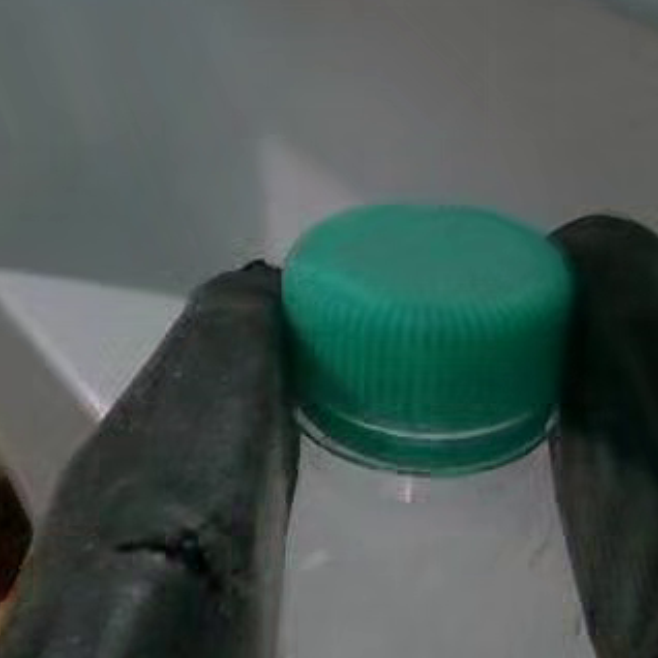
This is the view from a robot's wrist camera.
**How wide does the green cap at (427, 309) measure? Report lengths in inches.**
Something like 1.0 in.

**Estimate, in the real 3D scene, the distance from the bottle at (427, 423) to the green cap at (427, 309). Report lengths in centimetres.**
About 1.1 cm.

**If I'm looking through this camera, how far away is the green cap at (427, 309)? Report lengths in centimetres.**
Its depth is about 7.5 cm.

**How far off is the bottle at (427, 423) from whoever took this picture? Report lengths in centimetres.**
I'd estimate 7.8 cm.

